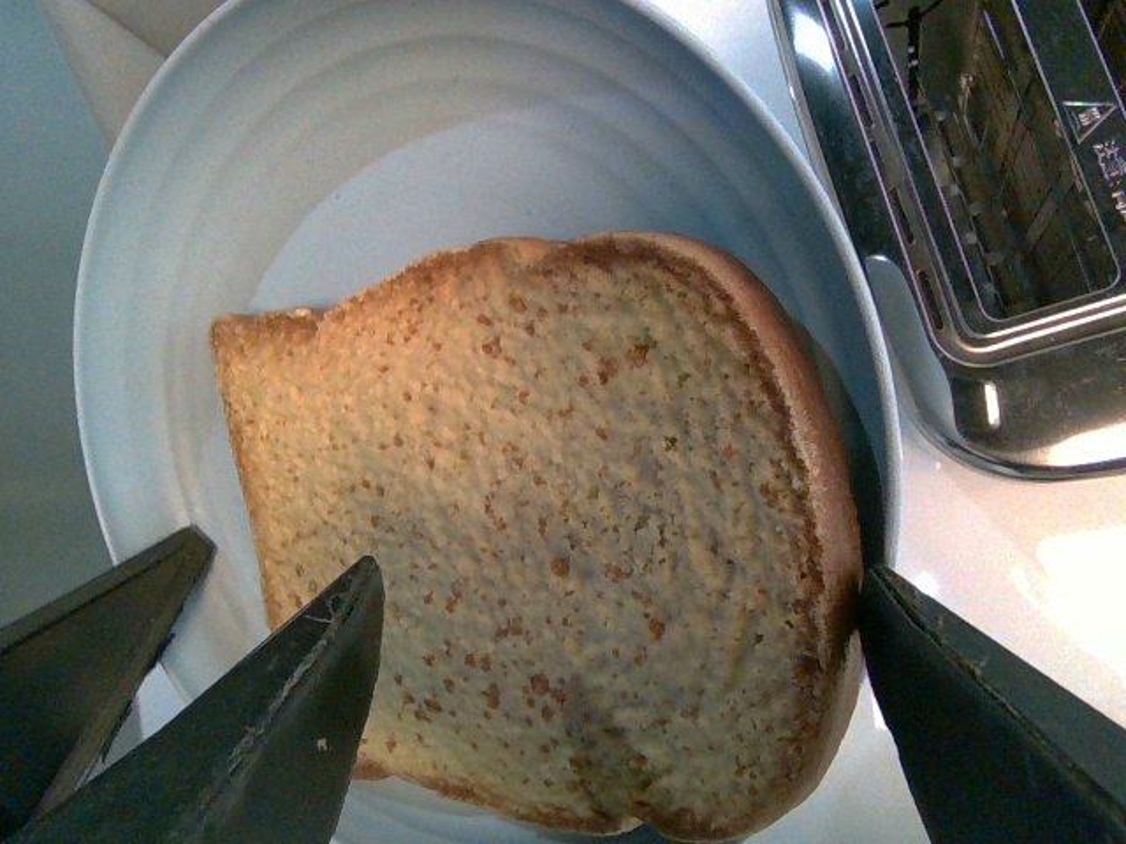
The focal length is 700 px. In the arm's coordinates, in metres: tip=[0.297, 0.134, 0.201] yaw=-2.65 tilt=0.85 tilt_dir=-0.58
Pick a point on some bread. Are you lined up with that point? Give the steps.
Bread: pixel (544, 526)
Going straight down, the gripper lands at: (649, 585)
Offset right in the picture ~ -0.021 m
Offset up in the picture ~ 0.010 m
Picture right, in the arm's axes = (cos(yaw), sin(yaw)) = (cos(-2.65), sin(-2.65)) = (-0.882, -0.472)
Picture up, in the arm's axes = (-sin(yaw), cos(yaw)) = (0.472, -0.882)
Move = offset right * picture right + offset up * picture up = -0.021 * (-0.882, -0.472) + 0.010 * (0.472, -0.882) = (0.023, 0.001) m
New position = tip + move = (0.297, 0.134) + (0.023, 0.001) = (0.320, 0.135) m
Distance to move = sqrt(0.023**2 + 0.001**2) = 0.023 m
Lined up (within 0.02 m)? 0.023 >= 0.02, so no
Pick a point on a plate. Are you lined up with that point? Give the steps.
Plate: pixel (440, 157)
Going straight down, the gripper lands at: (649, 585)
Offset right in the picture ~ -0.049 m
Offset up in the picture ~ 0.091 m
Picture right, in the arm's axes = (cos(yaw), sin(yaw)) = (cos(-2.65), sin(-2.65)) = (-0.882, -0.472)
Picture up, in the arm's axes = (-sin(yaw), cos(yaw)) = (0.472, -0.882)
Move = offset right * picture right + offset up * picture up = -0.049 * (-0.882, -0.472) + 0.091 * (0.472, -0.882) = (0.086, -0.057) m
New position = tip + move = (0.297, 0.134) + (0.086, -0.057) = (0.383, 0.077) m
Distance to move = sqrt(0.086**2 + (-0.057)**2) = 0.103 m
Lined up (within 0.02 m)? 0.103 >= 0.02, so no
